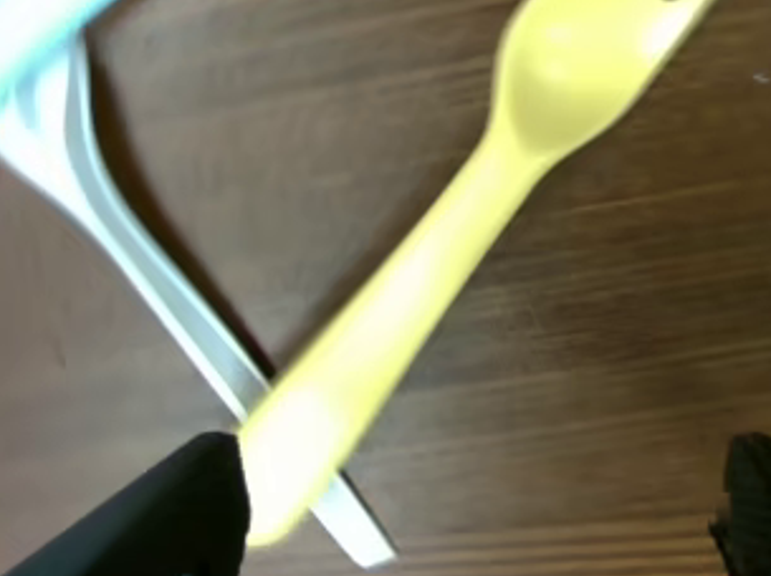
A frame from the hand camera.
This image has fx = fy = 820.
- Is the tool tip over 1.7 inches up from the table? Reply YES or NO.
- YES
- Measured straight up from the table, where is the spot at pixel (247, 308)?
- about 0.0 inches
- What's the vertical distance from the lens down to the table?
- about 5.6 inches
